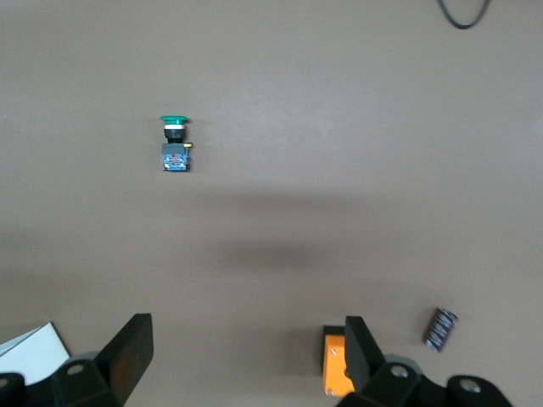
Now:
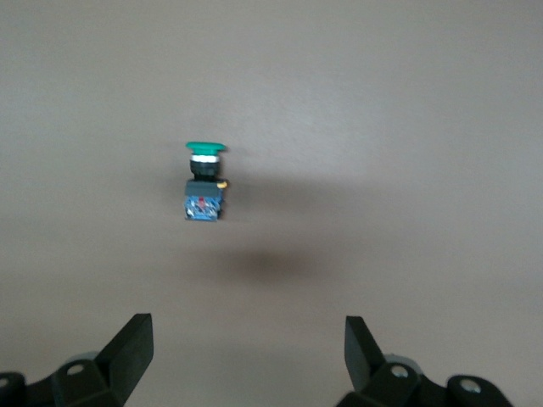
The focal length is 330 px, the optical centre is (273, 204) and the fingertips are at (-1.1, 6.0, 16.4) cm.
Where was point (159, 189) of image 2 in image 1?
[143, 153]
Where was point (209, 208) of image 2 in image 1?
[180, 161]
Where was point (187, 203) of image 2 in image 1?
[164, 159]
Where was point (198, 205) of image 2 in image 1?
[172, 160]
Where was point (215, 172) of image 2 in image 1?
[182, 136]
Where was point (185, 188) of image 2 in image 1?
[161, 149]
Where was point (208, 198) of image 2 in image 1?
[178, 155]
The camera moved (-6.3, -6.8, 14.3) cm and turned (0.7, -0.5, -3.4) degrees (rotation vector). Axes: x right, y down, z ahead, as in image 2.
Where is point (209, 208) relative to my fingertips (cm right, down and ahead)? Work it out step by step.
In image 1: (180, 161)
Lens distortion: small
Corrected for the turn = (180, 161) rotated by (-0.7, 0.5, 3.4) degrees = (186, 160)
Parallax in y = 160 - 208 = -48 px
Pixels from centre = 160 - 204 = -44 px
Depth = (focal length * move down - pixels from centre * move ahead) / parallax = (330 * (-6.8) - (-44) * 14.3) / (-48) = (-2244 - (-629.2)) / (-48) = -1614.8 / (-48) = 33.6 cm
Right of the camera = (x - centre x) * depth / focal length = (209 - 273) * 33.6 / 330 = -6.5 cm
Down from the camera = (y - centre y) * depth / focal length = (208 - 204) * 33.6 / 330 = 0.4 cm
Offset = (right, down, depth) - fingertips = (-6.5, 0.4, 33.6) - (-1.1, 6.0, 16.4) = (-5.4, -5.6, 17.2) cm
Between the fingers? no
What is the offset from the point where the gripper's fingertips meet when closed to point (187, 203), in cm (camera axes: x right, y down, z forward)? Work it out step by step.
In image 1: (164, 159)
Lens distortion: small
Corrected for the turn = (164, 159) rotated by (-0.7, 0.5, 3.4) degrees = (170, 157)
Parallax in y = 157 - 203 = -46 px
Pixels from centre = 157 - 204 = -47 px
Depth = (focal length * move down - pixels from centre * move ahead) / parallax = (330 * (-6.8) - (-47) * 14.3) / (-46) = (-2244 - (-672.1)) / (-46) = -1571.9 / (-46) = 34.2 cm
Right of the camera = (x - centre x) * depth / focal length = (187 - 273) * 34.2 / 330 = -8.9 cm
Down from the camera = (y - centre y) * depth / focal length = (203 - 204) * 34.2 / 330 = -0.1 cm
Offset = (right, down, depth) - fingertips = (-8.9, -0.1, 34.2) - (-1.1, 6.0, 16.4) = (-7.8, -6.1, 17.8) cm
Between the fingers? no
